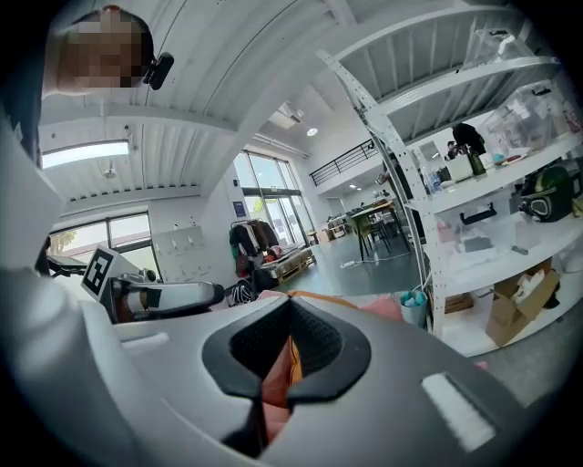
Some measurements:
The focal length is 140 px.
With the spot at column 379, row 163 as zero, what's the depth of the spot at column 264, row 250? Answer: -1.78 metres.
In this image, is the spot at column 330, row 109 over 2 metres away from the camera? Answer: Yes.
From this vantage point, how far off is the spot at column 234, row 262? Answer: 3.02 metres.
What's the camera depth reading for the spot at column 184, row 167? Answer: 2.07 metres.
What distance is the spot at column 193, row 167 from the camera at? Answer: 2.20 metres.
